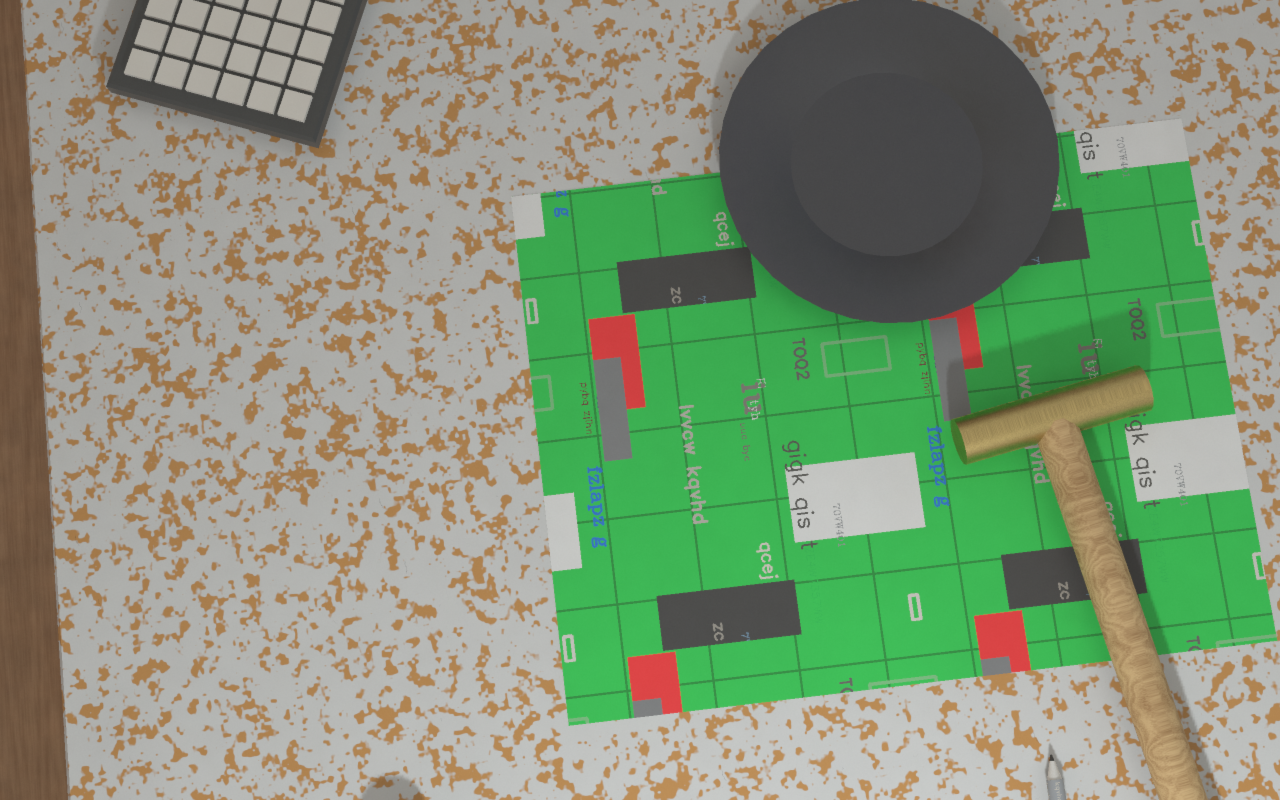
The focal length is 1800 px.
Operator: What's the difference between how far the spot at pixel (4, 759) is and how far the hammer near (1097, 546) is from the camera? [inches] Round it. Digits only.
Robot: 33
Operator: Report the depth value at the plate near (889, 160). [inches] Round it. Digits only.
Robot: 42
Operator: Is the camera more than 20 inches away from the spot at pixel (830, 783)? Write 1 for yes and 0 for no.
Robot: 1
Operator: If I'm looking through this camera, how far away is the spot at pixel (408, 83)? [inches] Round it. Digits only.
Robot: 42
